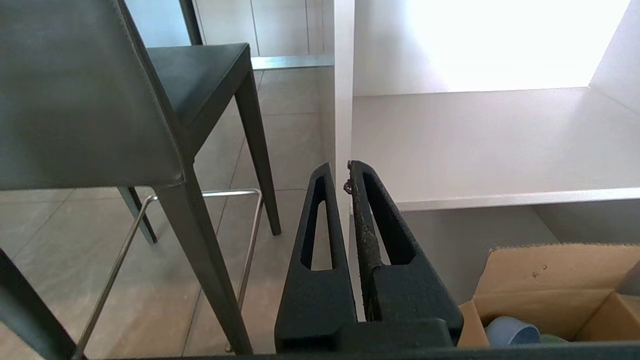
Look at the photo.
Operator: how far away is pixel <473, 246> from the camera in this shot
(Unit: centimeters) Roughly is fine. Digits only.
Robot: 78
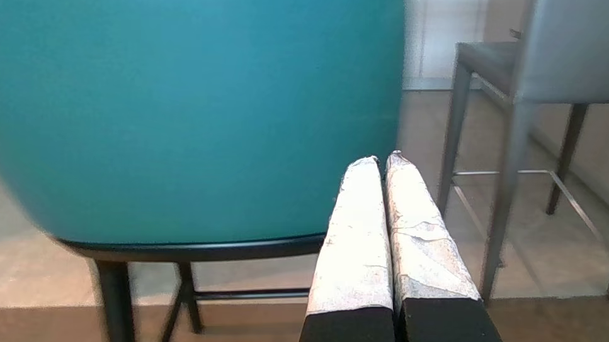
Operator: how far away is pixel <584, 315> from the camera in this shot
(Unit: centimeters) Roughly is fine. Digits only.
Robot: 96
